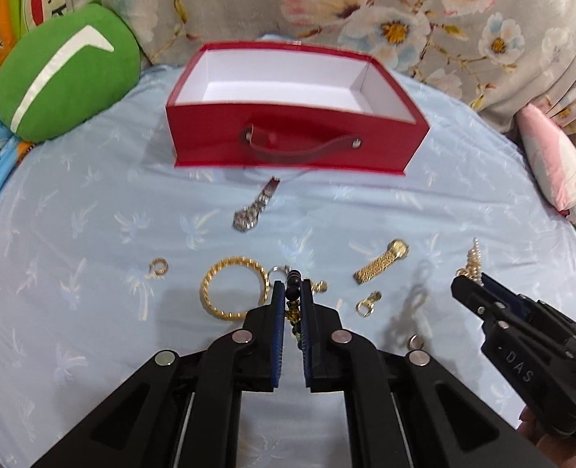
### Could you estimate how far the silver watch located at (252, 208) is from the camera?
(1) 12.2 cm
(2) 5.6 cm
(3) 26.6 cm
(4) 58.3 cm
3

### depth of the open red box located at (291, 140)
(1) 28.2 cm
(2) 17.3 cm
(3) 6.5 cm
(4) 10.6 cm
1

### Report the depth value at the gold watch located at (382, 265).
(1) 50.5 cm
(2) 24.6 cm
2

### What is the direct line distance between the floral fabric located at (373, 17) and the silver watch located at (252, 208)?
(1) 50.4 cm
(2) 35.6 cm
1

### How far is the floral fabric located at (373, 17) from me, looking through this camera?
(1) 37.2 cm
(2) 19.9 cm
1

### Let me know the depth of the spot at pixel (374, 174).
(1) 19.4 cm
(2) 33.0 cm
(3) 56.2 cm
2

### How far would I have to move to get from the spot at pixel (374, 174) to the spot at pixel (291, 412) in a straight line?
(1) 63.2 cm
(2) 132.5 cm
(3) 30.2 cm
3

